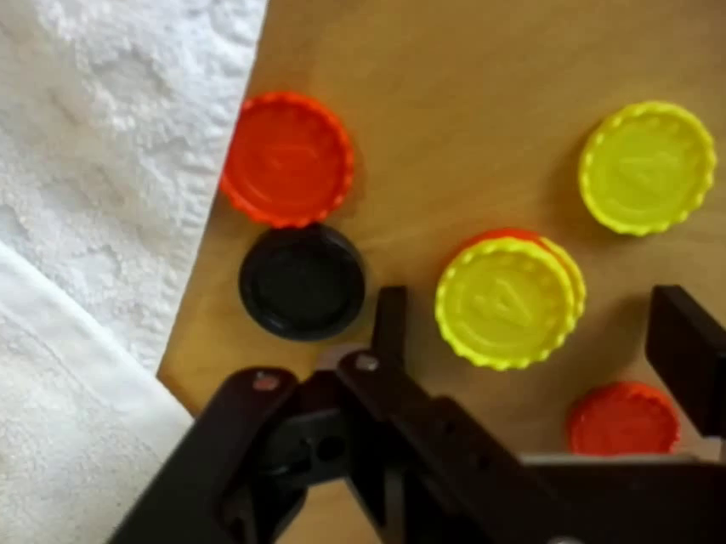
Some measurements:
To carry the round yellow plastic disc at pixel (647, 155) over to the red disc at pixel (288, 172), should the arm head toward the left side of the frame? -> yes
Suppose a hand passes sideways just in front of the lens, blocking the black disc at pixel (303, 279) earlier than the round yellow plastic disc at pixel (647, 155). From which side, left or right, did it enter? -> left
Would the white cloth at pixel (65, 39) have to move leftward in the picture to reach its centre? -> no
